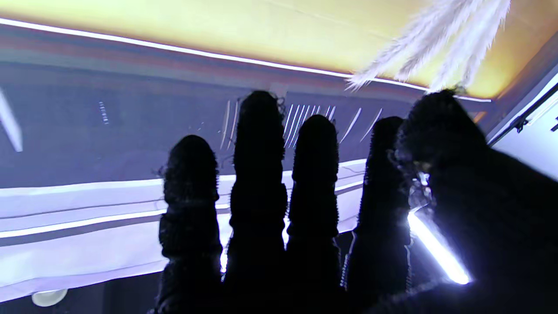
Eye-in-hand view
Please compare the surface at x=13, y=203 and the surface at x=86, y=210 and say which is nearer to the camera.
The surface at x=13, y=203

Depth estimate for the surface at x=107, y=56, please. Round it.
Approximately 23 centimeters

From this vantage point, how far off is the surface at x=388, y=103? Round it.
Approximately 46 centimeters

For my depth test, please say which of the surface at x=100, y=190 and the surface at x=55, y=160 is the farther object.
The surface at x=100, y=190

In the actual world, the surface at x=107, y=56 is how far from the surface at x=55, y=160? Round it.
Approximately 15 centimeters

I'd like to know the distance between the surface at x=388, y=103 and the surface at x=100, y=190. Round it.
Approximately 51 centimeters

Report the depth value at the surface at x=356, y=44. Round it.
Approximately 34 centimeters

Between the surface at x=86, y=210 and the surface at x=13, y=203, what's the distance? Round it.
Approximately 8 centimeters

